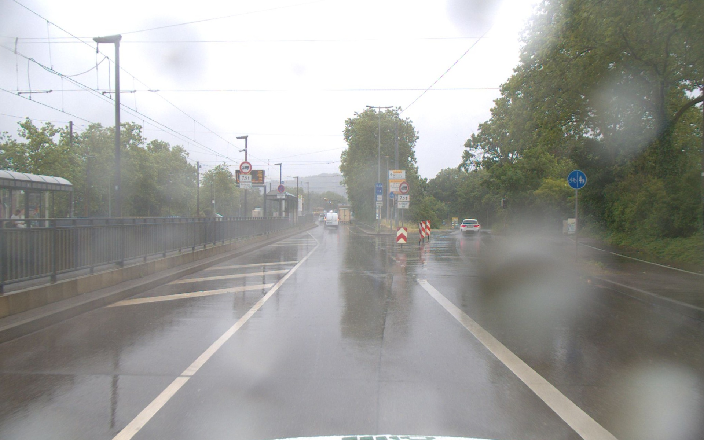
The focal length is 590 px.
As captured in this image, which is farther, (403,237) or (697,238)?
(403,237)

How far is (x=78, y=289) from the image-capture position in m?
9.83

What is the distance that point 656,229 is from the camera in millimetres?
24169

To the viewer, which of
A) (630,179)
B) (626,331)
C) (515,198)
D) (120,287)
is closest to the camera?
(626,331)

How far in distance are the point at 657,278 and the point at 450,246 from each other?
15388 mm

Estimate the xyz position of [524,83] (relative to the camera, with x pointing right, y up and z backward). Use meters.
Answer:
(7.54, 5.73, -26.80)

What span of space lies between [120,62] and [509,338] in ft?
32.3

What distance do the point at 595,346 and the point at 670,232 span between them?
64.1 feet

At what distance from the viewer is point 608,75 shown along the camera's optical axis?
23761mm

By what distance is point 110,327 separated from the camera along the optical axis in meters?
11.4

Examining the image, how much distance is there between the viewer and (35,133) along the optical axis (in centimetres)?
6024

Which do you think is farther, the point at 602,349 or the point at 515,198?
the point at 515,198

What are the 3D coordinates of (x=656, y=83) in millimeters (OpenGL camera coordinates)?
(12315, 5202, -24374)

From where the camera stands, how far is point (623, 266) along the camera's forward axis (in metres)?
17.2

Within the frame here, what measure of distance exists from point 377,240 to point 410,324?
4286 millimetres

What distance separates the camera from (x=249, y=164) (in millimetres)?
28341

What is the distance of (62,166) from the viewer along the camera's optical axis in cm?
6213

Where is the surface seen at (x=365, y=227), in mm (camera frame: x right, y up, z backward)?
(388, -540, -29425)

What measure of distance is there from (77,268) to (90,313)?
1.39m

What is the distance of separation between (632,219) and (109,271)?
25679 mm

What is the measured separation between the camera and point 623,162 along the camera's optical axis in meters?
36.9

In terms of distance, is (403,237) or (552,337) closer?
(552,337)

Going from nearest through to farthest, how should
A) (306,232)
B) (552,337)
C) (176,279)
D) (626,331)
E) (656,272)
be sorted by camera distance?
(552,337) → (626,331) → (176,279) → (656,272) → (306,232)
